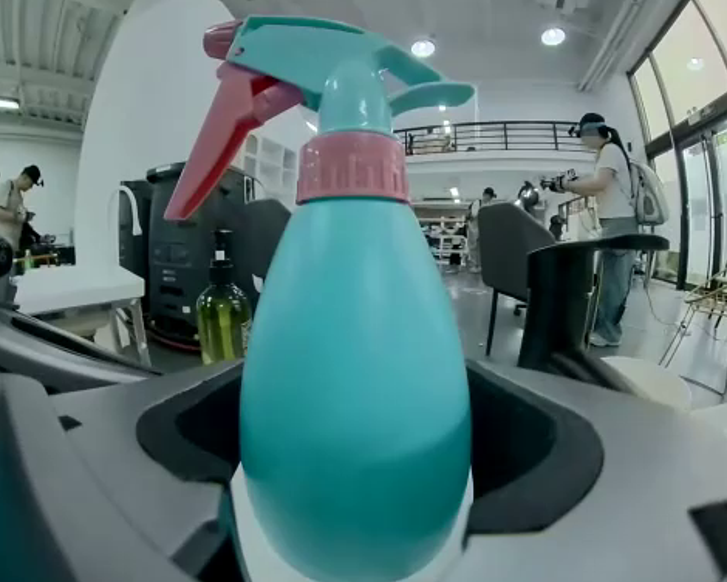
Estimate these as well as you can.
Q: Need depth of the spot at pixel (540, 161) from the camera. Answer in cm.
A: 398.7
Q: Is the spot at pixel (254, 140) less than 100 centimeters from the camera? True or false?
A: False
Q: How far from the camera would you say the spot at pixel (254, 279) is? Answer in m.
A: 1.341
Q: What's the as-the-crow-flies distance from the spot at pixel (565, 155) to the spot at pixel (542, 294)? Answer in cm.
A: 634.3
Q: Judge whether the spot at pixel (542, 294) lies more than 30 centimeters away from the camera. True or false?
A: False
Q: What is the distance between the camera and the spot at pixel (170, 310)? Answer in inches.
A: 42.4
